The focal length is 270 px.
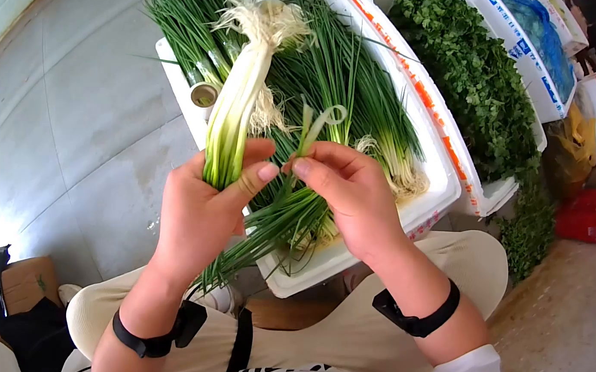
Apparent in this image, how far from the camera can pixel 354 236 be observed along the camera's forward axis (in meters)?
0.230

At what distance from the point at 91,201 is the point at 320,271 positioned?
76.8 cm

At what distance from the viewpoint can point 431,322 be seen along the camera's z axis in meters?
0.237

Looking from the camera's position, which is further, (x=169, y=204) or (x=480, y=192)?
(x=480, y=192)

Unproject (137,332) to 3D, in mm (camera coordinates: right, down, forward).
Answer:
(-156, 147, 198)

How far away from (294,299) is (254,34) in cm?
73.2

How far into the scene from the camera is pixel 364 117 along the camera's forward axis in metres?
0.542

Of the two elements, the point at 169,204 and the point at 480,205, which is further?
the point at 480,205

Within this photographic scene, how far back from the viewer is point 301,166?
228mm

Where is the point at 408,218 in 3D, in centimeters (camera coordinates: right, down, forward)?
(21.7, 5.9, 48.1)

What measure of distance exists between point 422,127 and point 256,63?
1.523 feet

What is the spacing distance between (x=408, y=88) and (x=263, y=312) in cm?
65.4

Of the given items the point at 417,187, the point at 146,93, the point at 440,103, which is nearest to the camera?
the point at 440,103

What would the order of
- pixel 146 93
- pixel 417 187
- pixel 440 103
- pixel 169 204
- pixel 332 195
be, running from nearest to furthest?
1. pixel 169 204
2. pixel 332 195
3. pixel 440 103
4. pixel 417 187
5. pixel 146 93

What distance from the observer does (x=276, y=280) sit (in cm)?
45.6

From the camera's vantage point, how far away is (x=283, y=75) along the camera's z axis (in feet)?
1.752

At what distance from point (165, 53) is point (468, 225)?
1.066m

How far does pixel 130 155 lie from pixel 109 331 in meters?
0.667

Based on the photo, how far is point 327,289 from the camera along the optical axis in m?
0.764

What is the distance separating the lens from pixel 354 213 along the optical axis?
224 mm

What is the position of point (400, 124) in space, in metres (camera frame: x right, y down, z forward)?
(0.229, -0.137, 0.545)

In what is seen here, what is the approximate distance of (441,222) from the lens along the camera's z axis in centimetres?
83.8

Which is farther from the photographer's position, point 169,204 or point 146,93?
point 146,93
